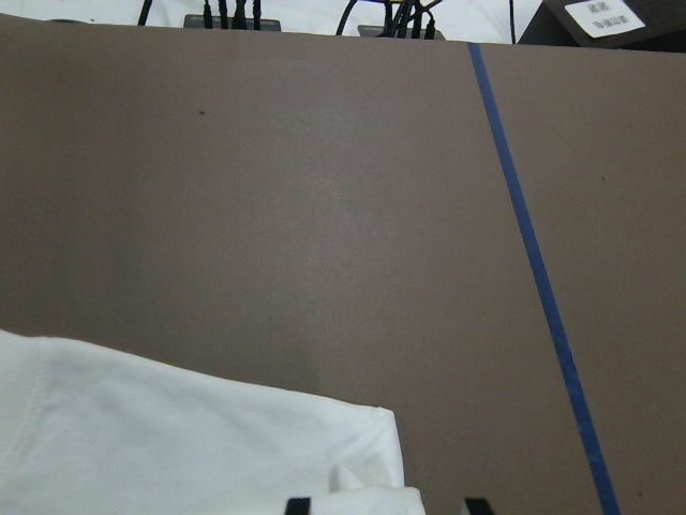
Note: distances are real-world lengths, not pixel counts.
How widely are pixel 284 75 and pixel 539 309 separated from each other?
241 millimetres

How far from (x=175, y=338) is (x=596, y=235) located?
0.287 meters

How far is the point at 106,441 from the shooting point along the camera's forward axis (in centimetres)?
24.2

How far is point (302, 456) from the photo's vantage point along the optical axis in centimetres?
25.4

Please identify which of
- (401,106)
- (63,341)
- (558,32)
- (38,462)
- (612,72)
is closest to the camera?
(38,462)

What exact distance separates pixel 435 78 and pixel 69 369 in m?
0.320

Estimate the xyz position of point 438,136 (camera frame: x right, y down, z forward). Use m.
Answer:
(0.069, -0.087, 0.363)

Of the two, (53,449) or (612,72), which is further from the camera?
(612,72)

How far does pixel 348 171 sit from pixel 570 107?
0.659ft

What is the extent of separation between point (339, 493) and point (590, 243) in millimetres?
238

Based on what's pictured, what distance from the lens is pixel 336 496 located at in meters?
0.233

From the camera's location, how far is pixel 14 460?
23.2 centimetres

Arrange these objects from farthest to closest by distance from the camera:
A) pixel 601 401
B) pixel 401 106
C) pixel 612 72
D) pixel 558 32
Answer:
1. pixel 558 32
2. pixel 612 72
3. pixel 401 106
4. pixel 601 401

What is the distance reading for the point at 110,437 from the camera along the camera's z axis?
0.798 feet

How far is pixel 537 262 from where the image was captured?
1.085ft

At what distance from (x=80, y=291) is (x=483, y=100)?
1.025 feet

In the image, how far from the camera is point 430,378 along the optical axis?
28.4cm

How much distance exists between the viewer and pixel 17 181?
29.3cm

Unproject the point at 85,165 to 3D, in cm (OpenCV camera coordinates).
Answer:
(-15.9, -5.5, 30.5)

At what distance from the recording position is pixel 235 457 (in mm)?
249

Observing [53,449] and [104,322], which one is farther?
[104,322]

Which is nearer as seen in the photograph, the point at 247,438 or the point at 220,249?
the point at 247,438

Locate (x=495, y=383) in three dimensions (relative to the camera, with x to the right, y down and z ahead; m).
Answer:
(0.088, 0.075, 0.290)
